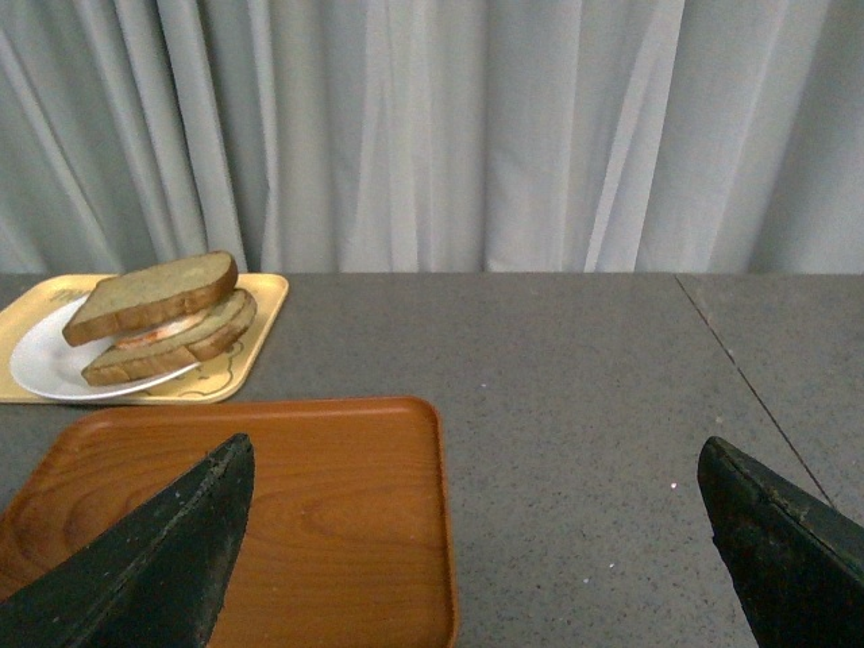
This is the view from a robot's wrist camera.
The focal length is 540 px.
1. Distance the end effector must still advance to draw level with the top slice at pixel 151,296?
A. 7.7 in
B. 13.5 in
B
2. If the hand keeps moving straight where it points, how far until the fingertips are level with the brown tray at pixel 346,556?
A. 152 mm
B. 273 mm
A
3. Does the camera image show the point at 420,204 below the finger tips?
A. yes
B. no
B
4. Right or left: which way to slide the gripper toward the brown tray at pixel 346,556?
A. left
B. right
A
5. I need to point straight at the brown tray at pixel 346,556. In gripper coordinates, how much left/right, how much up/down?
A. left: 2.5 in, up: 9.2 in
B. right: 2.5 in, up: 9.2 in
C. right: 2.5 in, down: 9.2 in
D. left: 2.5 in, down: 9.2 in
D
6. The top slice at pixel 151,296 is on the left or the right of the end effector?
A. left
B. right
A
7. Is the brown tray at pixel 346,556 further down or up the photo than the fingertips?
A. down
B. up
A
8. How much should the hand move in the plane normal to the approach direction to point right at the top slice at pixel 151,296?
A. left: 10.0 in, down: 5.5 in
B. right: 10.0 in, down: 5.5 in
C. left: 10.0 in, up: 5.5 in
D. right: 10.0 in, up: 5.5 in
A
